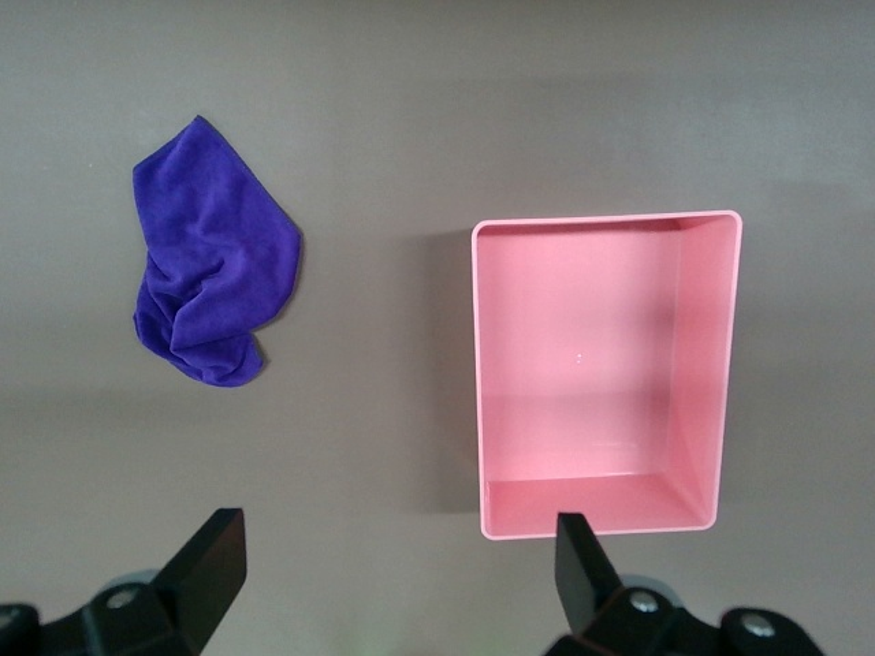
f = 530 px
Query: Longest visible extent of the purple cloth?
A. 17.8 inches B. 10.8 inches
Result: B
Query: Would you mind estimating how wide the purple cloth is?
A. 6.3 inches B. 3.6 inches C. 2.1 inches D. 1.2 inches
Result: A
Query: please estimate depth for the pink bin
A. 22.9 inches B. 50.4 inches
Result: A
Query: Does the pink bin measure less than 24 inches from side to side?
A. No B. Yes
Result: B
